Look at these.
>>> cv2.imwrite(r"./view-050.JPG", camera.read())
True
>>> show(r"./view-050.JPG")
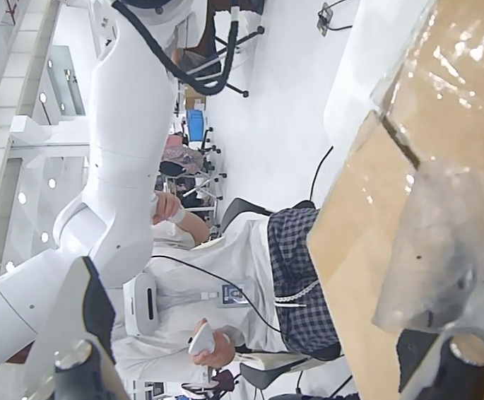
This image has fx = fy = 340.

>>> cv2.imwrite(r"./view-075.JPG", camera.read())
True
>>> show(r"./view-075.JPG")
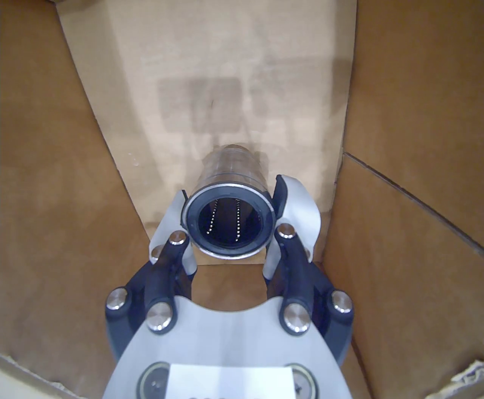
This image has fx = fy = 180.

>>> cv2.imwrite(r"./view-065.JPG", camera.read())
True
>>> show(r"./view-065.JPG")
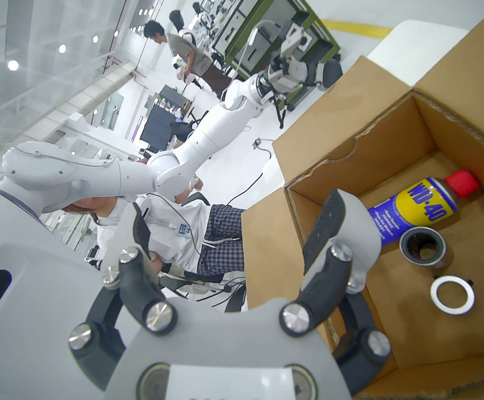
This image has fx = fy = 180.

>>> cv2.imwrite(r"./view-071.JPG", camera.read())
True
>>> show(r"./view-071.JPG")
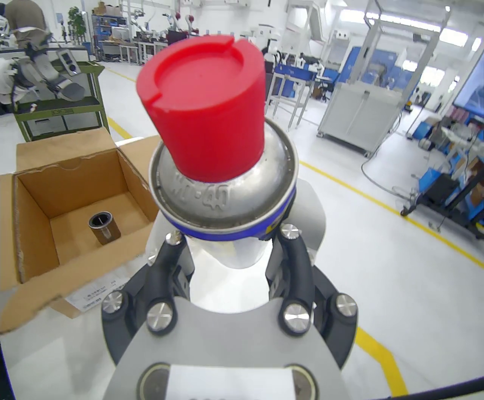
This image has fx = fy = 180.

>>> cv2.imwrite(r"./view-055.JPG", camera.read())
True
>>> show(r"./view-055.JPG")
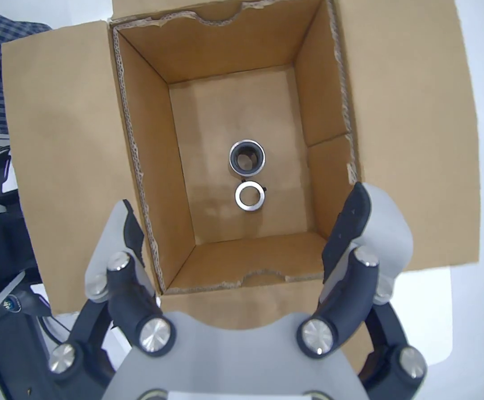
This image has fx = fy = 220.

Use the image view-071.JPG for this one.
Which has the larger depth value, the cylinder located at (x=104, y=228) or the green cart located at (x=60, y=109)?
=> the green cart
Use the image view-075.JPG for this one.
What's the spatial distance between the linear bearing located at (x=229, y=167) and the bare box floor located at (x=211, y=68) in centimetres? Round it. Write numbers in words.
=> eight centimetres
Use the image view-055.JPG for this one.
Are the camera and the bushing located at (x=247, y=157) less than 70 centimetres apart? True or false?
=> true
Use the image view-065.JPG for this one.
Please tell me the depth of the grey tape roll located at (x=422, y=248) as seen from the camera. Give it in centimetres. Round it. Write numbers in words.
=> twenty-five centimetres
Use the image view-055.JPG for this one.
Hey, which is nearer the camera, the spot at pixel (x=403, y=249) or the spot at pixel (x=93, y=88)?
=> the spot at pixel (x=403, y=249)
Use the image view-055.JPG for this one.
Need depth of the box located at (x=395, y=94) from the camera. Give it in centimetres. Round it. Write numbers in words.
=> nineteen centimetres
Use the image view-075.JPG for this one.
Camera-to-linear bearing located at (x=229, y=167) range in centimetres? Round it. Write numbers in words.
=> eleven centimetres
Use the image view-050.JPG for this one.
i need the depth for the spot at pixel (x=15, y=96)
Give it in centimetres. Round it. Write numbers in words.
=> five hundred twenty-three centimetres
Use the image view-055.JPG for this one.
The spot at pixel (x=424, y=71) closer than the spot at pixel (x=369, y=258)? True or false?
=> false
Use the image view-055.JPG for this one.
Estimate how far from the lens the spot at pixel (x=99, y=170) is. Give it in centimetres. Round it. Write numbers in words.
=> twenty-two centimetres
